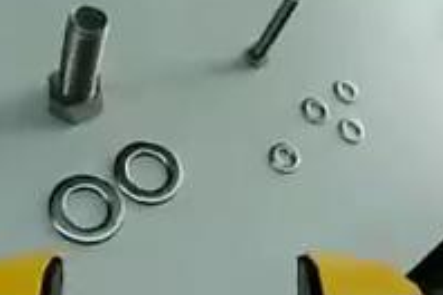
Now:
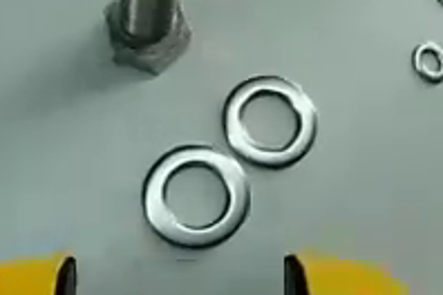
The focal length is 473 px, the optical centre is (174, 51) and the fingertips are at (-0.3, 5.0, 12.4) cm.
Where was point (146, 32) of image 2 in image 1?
[72, 95]
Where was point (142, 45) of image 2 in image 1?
[69, 103]
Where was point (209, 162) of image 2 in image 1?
[99, 190]
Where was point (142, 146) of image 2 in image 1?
[53, 171]
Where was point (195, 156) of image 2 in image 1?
[90, 184]
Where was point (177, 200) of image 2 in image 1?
[73, 210]
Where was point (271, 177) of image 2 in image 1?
[142, 209]
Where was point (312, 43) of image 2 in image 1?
[193, 126]
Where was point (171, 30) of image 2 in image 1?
[90, 96]
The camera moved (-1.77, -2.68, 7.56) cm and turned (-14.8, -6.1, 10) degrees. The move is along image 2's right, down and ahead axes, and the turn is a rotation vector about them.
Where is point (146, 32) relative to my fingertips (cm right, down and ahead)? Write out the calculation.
Same point in image 1: (72, 95)
Lens distortion: small
Without the rotation = (72, 95) rotated by (14.8, 6.1, -10) degrees = (122, -15)
Shift in y = -15 − 32 = -47 px
Pixels from centre = -15 − 51 = -66 px
Depth = (focal length × move down − pixels from centre × move ahead) / shift = (473 × (-2.68) − (-66) × 7.56) / (-47) = (-1267.64 − (-498.96)) / (-47) = -768.68 / (-47) = 16.4 cm
Right of the camera = (x − centre x) × depth / focal length = (146 − 174) × 16.4 / 473 = -1.0 cm
Down from the camera = (y − centre y) × depth / focal length = (32 − 51) × 16.4 / 473 = -0.7 cm
From the fingertips = (right, down, depth) − fingertips = (-1.0, -0.7, 16.4) − (-0.3, 5.0, 12.4) = (-0.7, -5.7, 4.0) cm
Would the fingertips close on that exact spot? no
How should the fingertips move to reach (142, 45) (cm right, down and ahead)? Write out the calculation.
Same point in image 1: (69, 103)
Lens distortion: small
Without the rotation = (69, 103) rotated by (14.8, 6.1, -10) degrees = (121, -6)
Shift in y = -6 − 45 = -51 px
Pixels from centre = -6 − 51 = -57 px
Depth = (focal length × move down − pixels from centre × move ahead) / shift = (473 × (-2.68) − (-57) × 7.56) / (-51) = (-1267.64 − (-430.92)) / (-51) = -836.72 / (-51) = 16.4 cm
Right of the camera = (x − centre x) × depth / focal length = (142 − 174) × 16.4 / 473 = -1.1 cm
Down from the camera = (y − centre y) × depth / focal length = (45 − 51) × 16.4 / 473 = -0.2 cm
From the fingertips = (right, down, depth) − fingertips = (-1.1, -0.2, 16.4) − (-0.3, 5.0, 12.4) = (-0.8, -5.2, 4.0) cm
Would the fingertips close on that exact spot? no
